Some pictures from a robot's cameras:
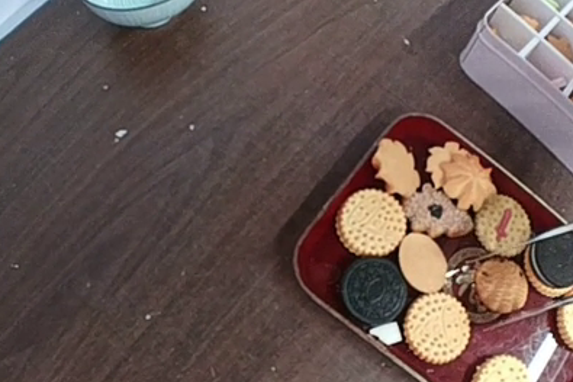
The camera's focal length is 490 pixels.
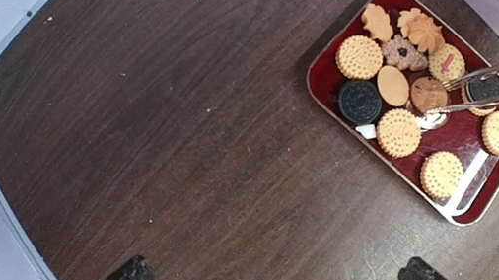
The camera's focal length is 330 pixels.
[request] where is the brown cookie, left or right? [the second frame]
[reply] right
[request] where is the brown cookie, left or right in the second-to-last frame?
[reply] right
